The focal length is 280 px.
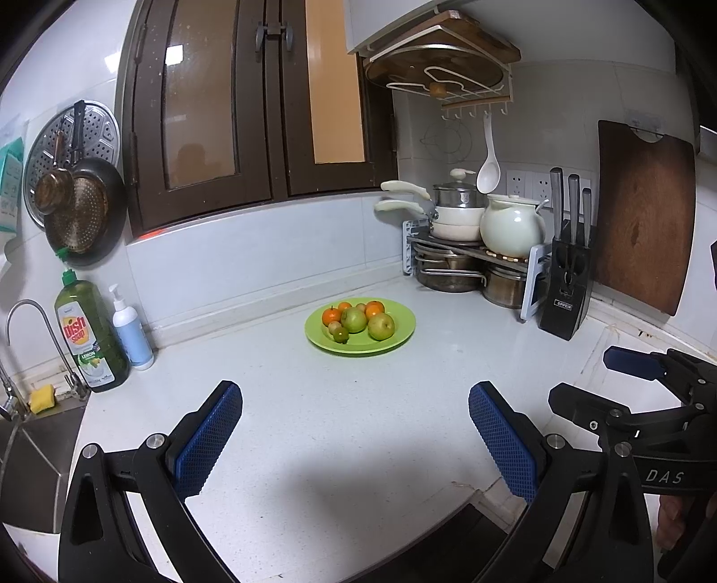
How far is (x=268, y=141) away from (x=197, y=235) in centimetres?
28.8

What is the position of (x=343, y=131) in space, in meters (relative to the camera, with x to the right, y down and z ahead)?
(-0.036, -0.493, 0.676)

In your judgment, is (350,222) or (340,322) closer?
(340,322)

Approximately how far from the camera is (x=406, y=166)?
2.474 feet

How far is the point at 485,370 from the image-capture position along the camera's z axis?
16.12 inches

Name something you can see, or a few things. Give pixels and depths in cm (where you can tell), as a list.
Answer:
- yellow sponge (41, 399)
- white countertop (359, 440): 31.4 cm
- black knife block (566, 283): 42.7 cm
- wooden cutting board (641, 215)
- pale teapot (513, 224): 48.2 cm
- white pump bottle (130, 332): 40.8 cm

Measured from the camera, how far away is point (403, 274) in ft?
2.73

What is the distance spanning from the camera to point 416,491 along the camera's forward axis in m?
0.24

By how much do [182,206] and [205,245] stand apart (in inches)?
4.97

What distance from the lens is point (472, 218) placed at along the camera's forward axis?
620mm

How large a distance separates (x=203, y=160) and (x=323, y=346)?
0.52 m

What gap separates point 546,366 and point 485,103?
0.63 metres

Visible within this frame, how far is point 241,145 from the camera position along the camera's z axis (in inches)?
21.38

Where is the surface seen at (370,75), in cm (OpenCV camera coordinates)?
(3.3, -51.9, 46.7)

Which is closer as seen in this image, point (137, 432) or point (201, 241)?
point (137, 432)

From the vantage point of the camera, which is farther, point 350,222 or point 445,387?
point 350,222

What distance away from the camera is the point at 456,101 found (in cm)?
57.2

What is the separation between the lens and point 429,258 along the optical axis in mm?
689
